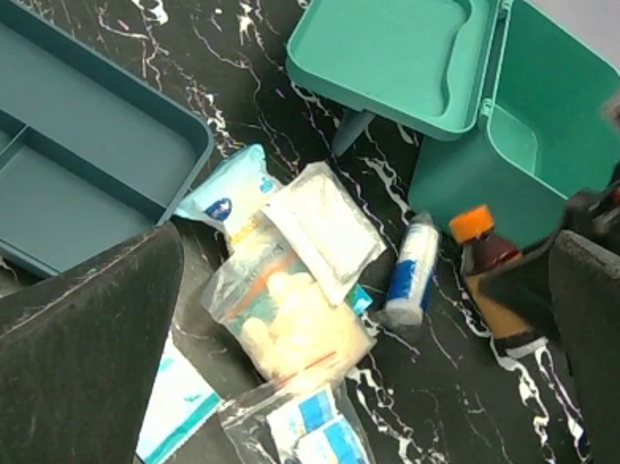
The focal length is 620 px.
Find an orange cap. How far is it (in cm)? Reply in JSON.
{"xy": [470, 224], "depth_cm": 45.3}
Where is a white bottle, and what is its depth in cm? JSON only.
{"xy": [417, 257], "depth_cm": 51.0}
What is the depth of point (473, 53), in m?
0.551
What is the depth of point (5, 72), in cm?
43.1
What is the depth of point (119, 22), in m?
0.502
